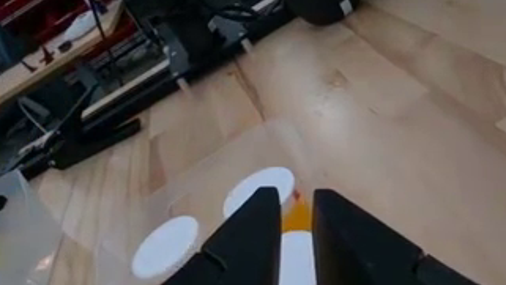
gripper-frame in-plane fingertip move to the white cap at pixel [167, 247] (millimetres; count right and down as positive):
-62, 107
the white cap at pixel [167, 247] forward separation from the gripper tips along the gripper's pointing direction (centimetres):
15.2
